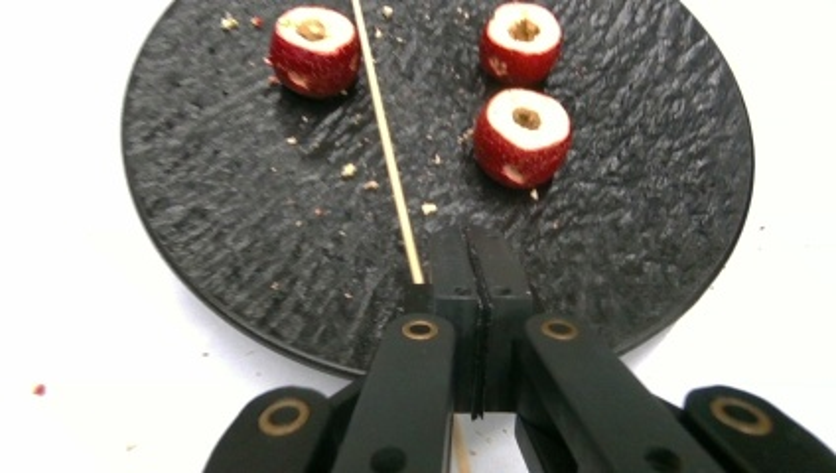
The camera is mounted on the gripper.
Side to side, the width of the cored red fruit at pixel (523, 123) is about 2.9 cm.
